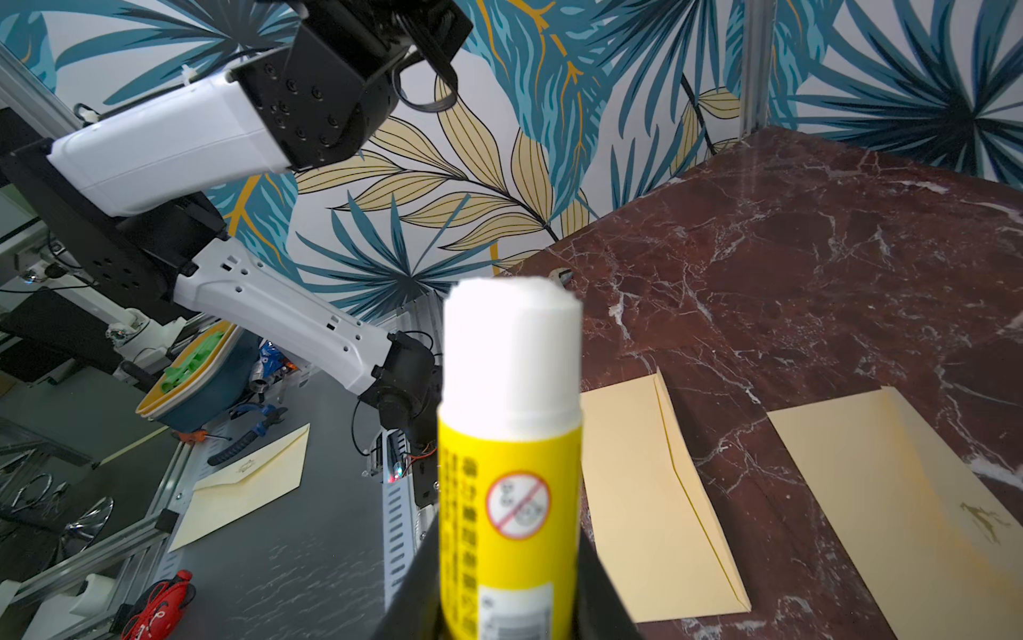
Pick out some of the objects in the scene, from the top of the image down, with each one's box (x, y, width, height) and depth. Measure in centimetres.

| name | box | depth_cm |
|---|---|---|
| green object | [161, 331, 63, 63] | 71.6 |
| beige envelope | [582, 371, 169, 251] | 33.2 |
| blue pliers | [207, 403, 81, 63] | 65.9 |
| beige envelope | [169, 424, 141, 127] | 57.7 |
| red tool | [121, 570, 75, 70] | 44.6 |
| white tape roll | [69, 574, 47, 43] | 53.4 |

